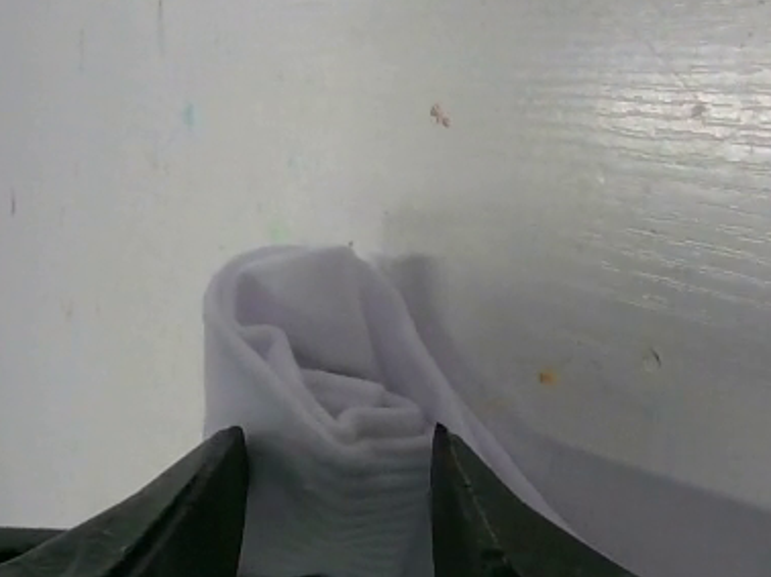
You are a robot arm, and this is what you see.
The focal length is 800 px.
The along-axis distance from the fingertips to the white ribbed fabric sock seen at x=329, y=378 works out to 1.5 cm.
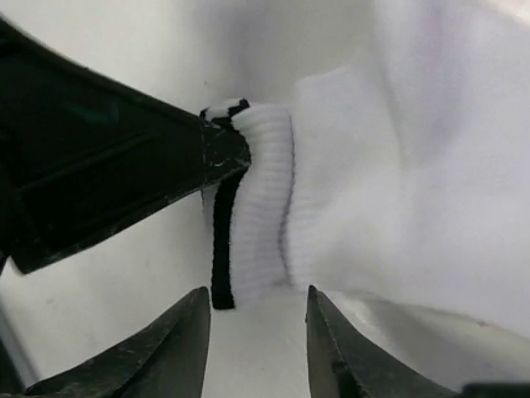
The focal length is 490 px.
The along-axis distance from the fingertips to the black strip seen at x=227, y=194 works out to 4.9 cm.
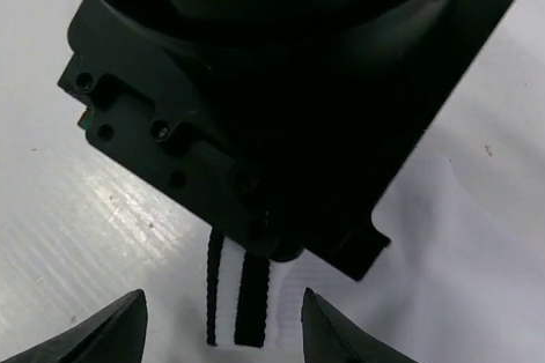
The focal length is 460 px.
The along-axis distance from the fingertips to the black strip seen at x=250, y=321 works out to 1.3 cm.
